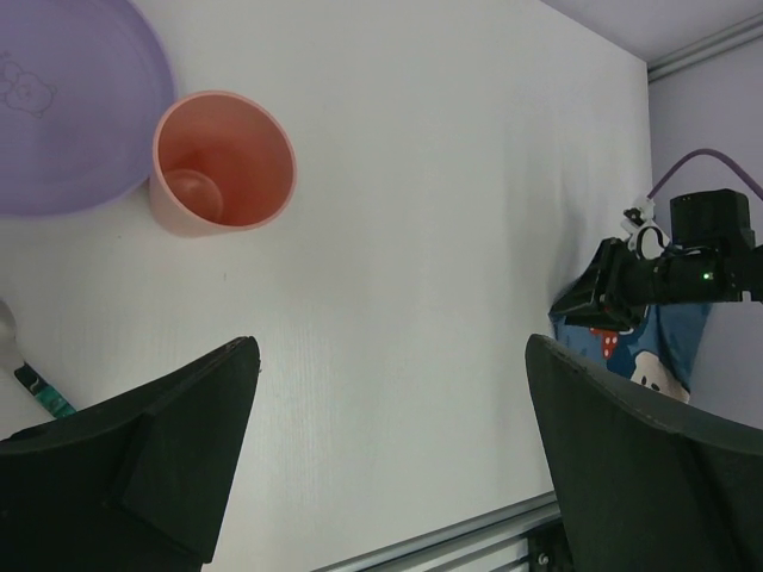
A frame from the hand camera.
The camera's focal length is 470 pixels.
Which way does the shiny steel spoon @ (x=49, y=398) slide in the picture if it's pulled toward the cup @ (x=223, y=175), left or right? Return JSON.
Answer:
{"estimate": "right"}
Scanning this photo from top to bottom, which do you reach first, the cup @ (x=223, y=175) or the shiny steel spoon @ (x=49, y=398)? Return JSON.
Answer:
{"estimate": "the cup"}
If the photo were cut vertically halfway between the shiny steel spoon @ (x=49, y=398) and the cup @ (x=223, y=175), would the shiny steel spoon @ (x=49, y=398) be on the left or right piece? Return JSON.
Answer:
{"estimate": "left"}
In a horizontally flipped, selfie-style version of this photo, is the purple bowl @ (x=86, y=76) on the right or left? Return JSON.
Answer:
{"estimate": "right"}
